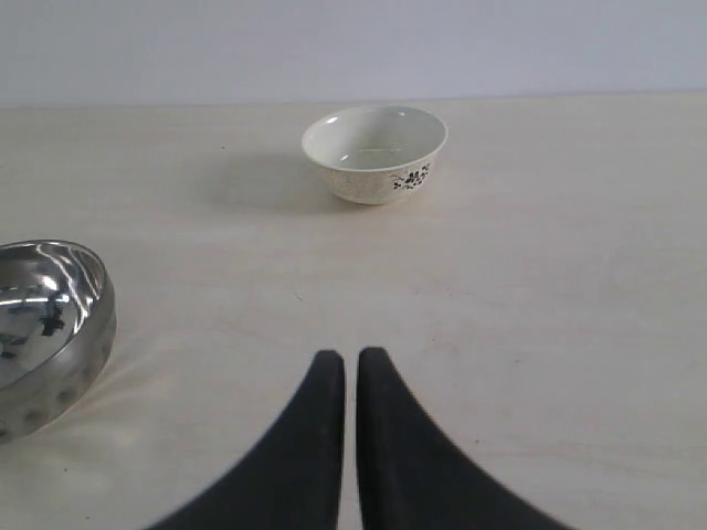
In this image, the depth of the surface at 678,192 is roughly forty-six centimetres.
In this image, the depth of the white bowl at 375,150 is roughly fifty-three centimetres.
In this image, the depth of the surface at 401,358 is roughly thirty-four centimetres.
In this image, the depth of the surface at 507,258 is roughly forty-one centimetres.
In this image, the depth of the surface at 278,114 is roughly sixty-seven centimetres.
